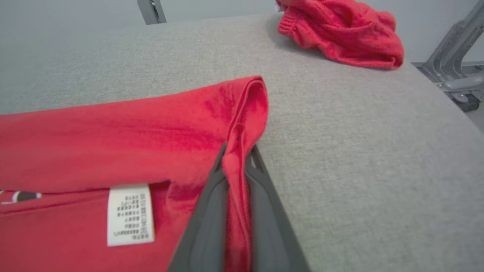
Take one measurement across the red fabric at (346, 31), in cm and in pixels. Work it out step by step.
Real size ~ 13.0 cm
Edges: (279, 25), (398, 37)
Apparent size = sqrt((398 - 279)**2 + (37 - 25)**2) = 120 px
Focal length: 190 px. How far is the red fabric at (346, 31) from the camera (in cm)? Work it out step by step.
Depth = focal length * real size / apparent size = 190 * 13.0 / 120 = 20.6 cm
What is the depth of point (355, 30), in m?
0.179
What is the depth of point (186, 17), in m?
0.560
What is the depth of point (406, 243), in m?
0.101
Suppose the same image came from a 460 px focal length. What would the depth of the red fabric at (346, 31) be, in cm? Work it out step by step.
Depth = focal length * real size / apparent size = 460 * 13.0 / 120 = 49.8 cm
